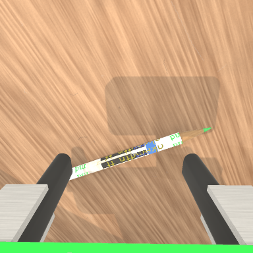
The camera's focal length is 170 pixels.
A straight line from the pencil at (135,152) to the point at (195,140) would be 49 millimeters long.
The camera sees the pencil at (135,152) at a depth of 126 millimeters.
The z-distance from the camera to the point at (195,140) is 133 millimeters.
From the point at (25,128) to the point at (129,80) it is 89 millimeters.
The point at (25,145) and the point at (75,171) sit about 46 millimeters from each other.
